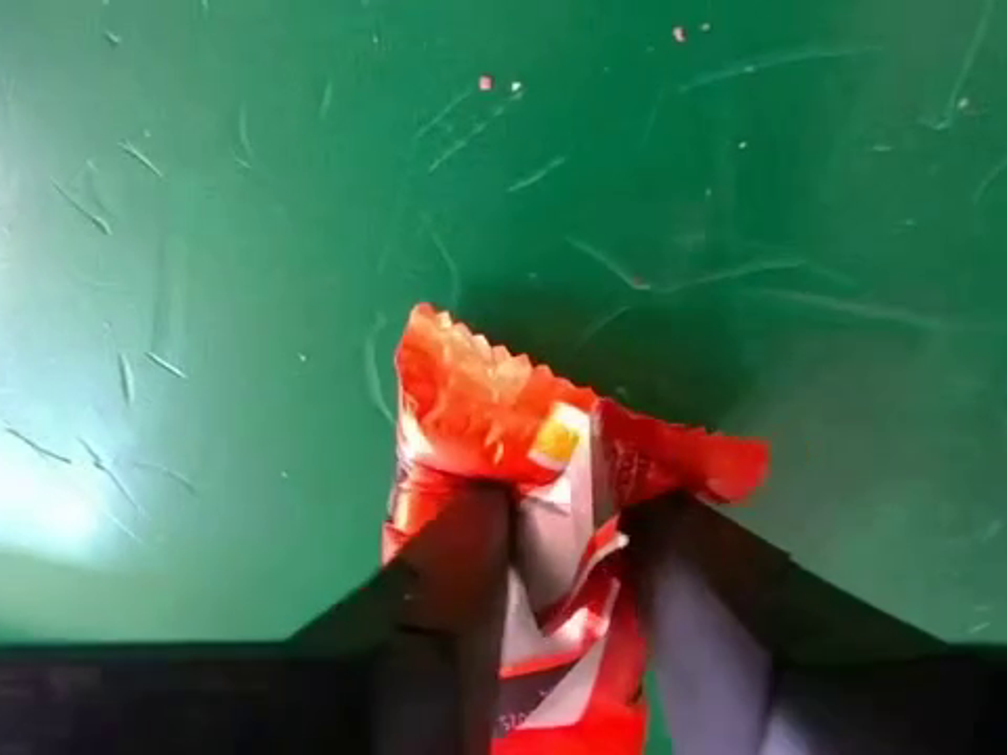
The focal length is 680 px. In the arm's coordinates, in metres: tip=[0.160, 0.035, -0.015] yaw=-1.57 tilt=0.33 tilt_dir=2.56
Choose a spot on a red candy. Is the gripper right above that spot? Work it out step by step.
Red candy: pixel (536, 472)
Going straight down, the gripper lands at: (572, 502)
Gap right in the image ~ -0.004 m
Gap up in the image ~ 0.018 m
Image right, in the arm's axes = (cos(yaw), sin(yaw)) = (cos(-1.57), sin(-1.57)) = (0.001, -1.000)
Image up, in the arm's axes = (-sin(yaw), cos(yaw)) = (1.000, 0.001)
Move = gap right * image right + gap up * image up = -0.004 * (0.001, -1.000) + 0.018 * (1.000, 0.001) = (0.018, 0.004) m
Goal = tip + move = (0.160, 0.035) + (0.018, 0.004) = (0.178, 0.039) m
Length of the move = sqrt(0.018**2 + 0.004**2) = 0.018 m
Lined up (within 0.02 m)? 0.018 < 0.02, so yes
